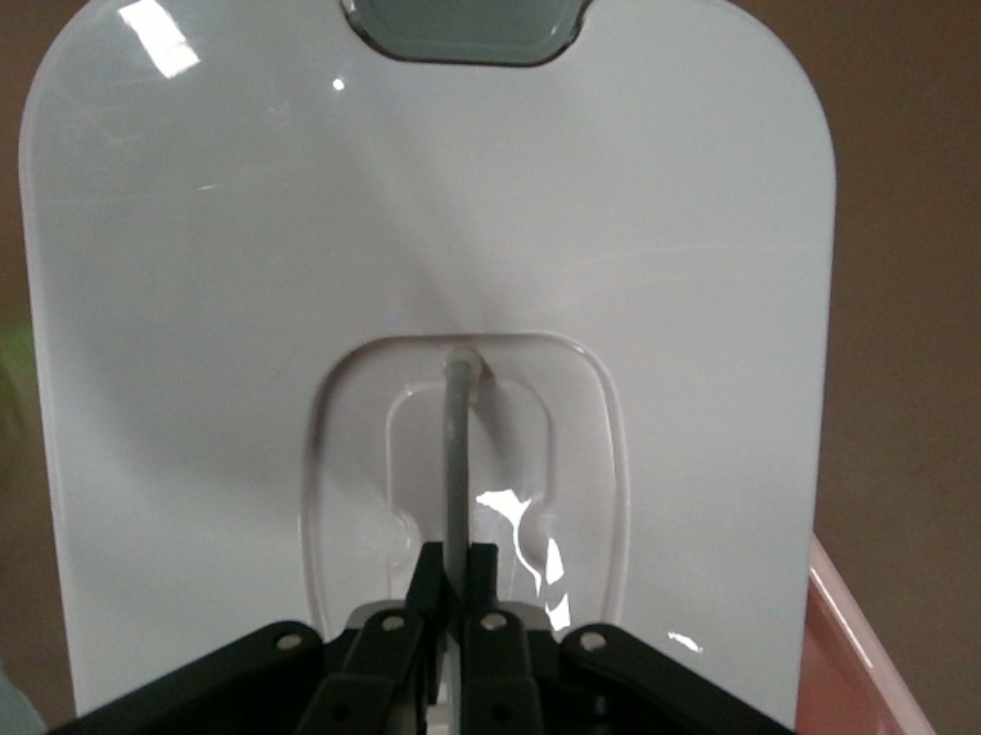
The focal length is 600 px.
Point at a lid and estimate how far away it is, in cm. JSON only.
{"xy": [232, 276], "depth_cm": 17.0}
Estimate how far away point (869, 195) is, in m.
0.38
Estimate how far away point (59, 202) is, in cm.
15.9
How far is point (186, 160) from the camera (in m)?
0.16
